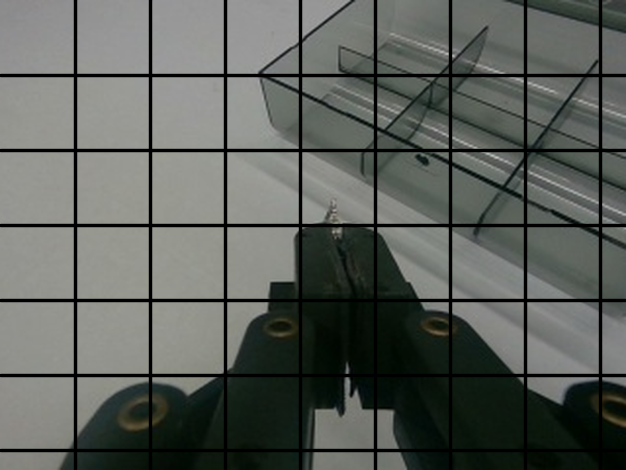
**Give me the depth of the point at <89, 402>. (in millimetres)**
~169 millimetres.

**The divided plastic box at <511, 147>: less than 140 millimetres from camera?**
No.

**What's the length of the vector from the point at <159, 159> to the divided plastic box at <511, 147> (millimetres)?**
~192 millimetres.

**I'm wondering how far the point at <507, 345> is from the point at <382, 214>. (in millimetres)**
~79 millimetres.

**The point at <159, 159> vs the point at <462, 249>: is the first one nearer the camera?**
No.

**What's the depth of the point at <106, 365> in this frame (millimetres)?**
~177 millimetres.

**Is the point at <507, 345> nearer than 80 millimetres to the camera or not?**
No.

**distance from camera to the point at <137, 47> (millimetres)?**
~310 millimetres.

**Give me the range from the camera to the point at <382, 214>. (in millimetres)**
~208 millimetres.

